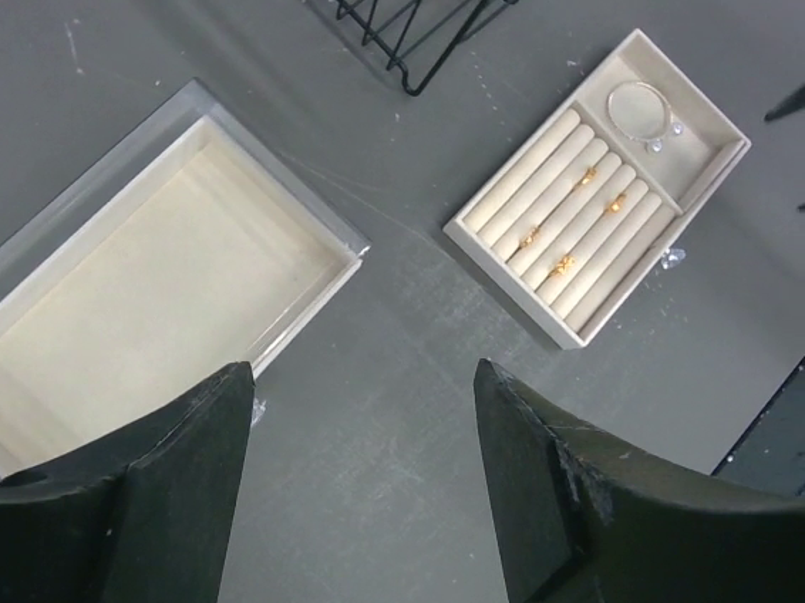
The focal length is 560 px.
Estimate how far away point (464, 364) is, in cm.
41.4
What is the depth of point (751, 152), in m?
0.475
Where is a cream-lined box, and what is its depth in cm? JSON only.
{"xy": [579, 215], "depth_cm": 42.6}
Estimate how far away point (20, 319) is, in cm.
32.8
